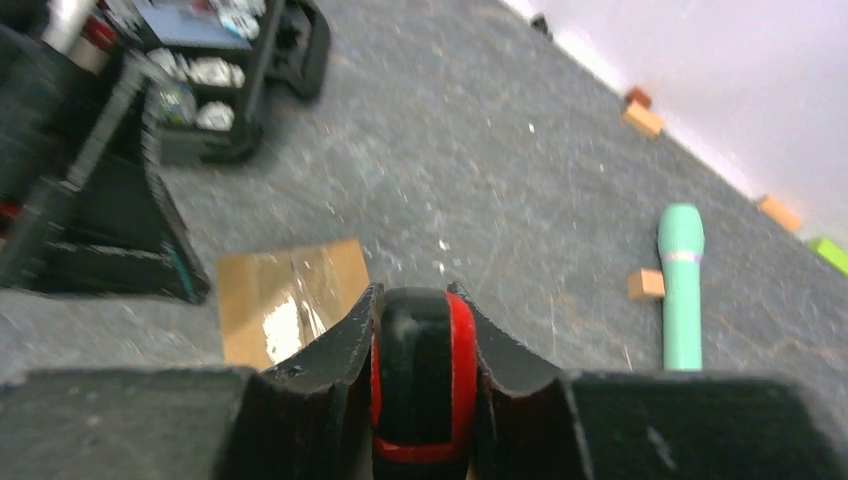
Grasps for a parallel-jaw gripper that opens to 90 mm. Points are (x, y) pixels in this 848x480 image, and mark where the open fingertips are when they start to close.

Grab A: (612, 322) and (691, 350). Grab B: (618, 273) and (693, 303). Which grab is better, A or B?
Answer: B

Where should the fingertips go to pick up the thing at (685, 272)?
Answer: [[641, 249], [701, 269]]

